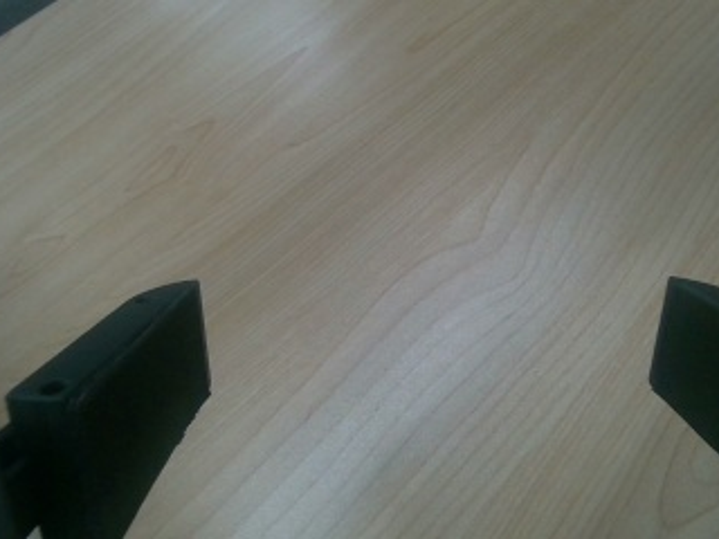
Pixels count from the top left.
Point <684, 380> closer than point <344, 30>?
=> yes
Estimate the distance from the camera to point <198, 378>.
=> around 3.6 inches
What's the camera's distance to point <688, 364>?
=> around 2.9 inches
Report the depth value at point <470, 340>.
=> around 7.8 inches
How far is point <380, 241> from me, looking through this camera?
=> around 8.9 inches
For the log: distance between point <198, 378> and point <688, 364>?
=> around 3.3 inches
Let me check the distance from point <470, 340> to point <493, 93>.
=> around 5.4 inches
